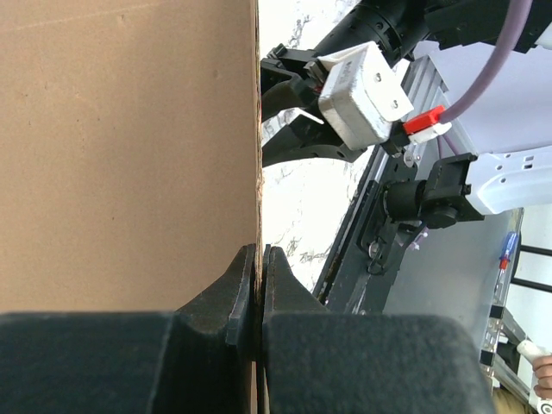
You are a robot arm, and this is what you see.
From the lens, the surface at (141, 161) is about 16.4 cm away.
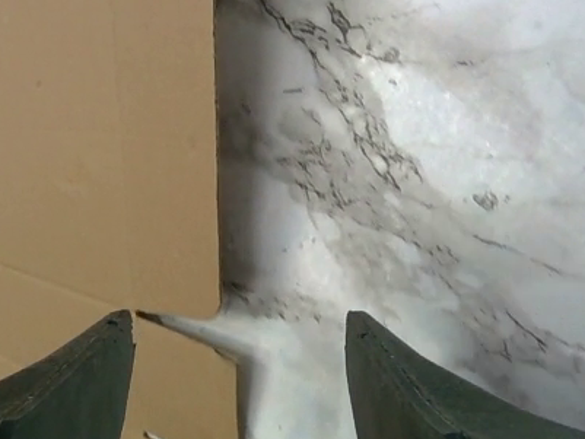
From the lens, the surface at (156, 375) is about 24.2 cm away.
